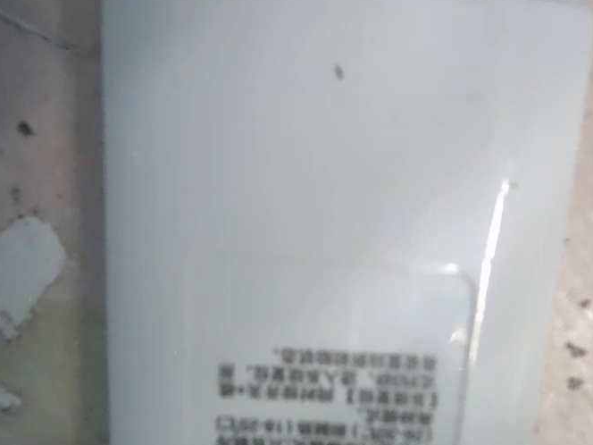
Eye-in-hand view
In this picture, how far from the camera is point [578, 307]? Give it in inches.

3.3 inches

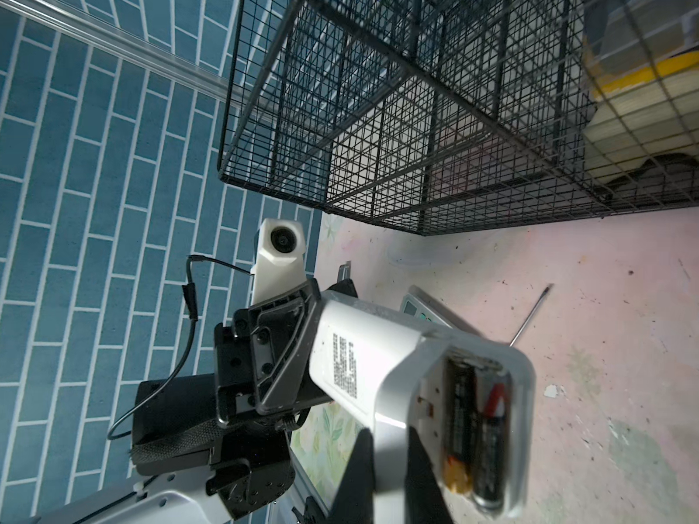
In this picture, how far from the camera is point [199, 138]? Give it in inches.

27.0 inches

